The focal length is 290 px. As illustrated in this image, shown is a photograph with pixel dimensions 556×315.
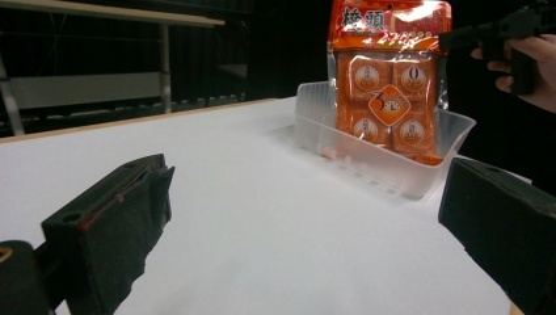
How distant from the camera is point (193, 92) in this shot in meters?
2.511

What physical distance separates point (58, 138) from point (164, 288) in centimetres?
29.6

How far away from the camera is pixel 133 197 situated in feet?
0.225

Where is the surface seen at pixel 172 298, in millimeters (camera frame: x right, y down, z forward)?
(-73, 98, 197)

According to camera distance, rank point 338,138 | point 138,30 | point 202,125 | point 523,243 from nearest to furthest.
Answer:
point 523,243 < point 338,138 < point 202,125 < point 138,30

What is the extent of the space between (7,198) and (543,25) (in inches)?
23.81

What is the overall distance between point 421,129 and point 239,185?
0.269 m

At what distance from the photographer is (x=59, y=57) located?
155.9cm

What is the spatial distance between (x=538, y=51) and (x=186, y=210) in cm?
45.3

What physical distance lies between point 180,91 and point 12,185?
7.513 feet

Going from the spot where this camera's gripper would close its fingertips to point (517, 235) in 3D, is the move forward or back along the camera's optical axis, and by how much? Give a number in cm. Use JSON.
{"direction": "back", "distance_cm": 4.7}

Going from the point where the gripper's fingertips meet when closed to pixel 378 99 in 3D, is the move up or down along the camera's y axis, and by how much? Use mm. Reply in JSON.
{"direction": "up", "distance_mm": 94}

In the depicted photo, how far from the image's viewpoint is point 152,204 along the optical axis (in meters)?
0.077

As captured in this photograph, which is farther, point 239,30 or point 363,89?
point 239,30

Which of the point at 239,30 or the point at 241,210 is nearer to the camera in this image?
the point at 241,210

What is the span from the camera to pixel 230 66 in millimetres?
1957

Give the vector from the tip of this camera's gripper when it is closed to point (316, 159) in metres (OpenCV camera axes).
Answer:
(0.048, -0.005, 0.314)

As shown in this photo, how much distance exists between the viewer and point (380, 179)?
37.4 centimetres

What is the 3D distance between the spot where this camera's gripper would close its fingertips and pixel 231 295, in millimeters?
137

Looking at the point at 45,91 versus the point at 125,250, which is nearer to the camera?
the point at 125,250

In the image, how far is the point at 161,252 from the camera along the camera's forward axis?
0.231 meters

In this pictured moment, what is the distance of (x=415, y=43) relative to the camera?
15.71 inches

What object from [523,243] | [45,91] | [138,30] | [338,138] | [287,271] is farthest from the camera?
[138,30]

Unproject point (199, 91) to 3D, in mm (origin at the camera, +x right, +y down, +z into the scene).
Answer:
(-700, -597, 2549)

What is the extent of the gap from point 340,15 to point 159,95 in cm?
164.4

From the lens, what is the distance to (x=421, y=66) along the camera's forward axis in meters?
0.400

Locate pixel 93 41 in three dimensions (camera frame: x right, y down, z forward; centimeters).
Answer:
(-108.6, -68.7, 166.3)
